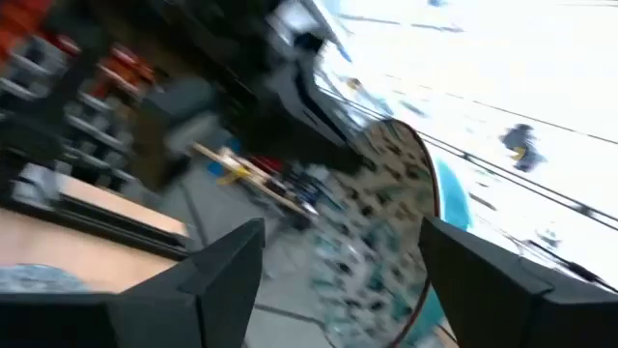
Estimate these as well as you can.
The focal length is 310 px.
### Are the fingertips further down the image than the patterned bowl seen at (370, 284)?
No.

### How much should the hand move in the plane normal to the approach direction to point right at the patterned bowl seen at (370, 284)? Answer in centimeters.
Move 2.3 cm to the right and 6.2 cm down.

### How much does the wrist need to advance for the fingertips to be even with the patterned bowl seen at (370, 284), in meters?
Looks like 0.046 m.

